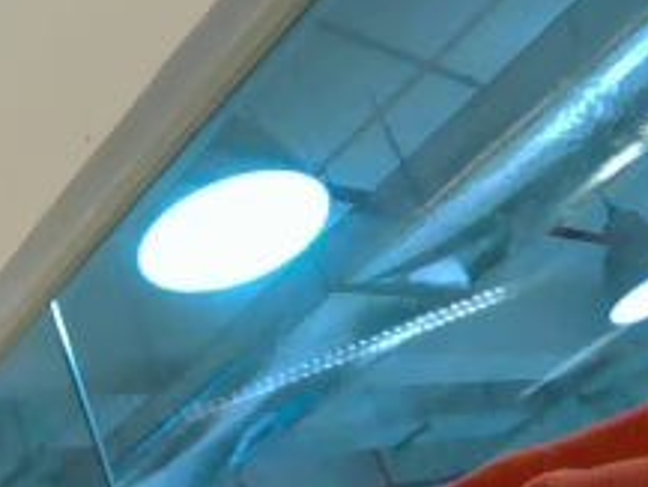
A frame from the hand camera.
> 2000 millimetres: is the point at (x=159, y=180) farther than that from the camera? True or false?
False
> Is the point at (x=114, y=31) out past 500 millimetres from the camera? True or false?
True
> Is the point at (x=79, y=210) less than 1800 millimetres from the camera? True or false?
True
> How far is the point at (x=79, y=210) from the point at (x=219, y=10)? Tell me briefly.
Around 267 millimetres, point to point.
> Checking: how far is the point at (x=219, y=10) from my camera right now? Answer in a sentence.
It's 838 millimetres away.
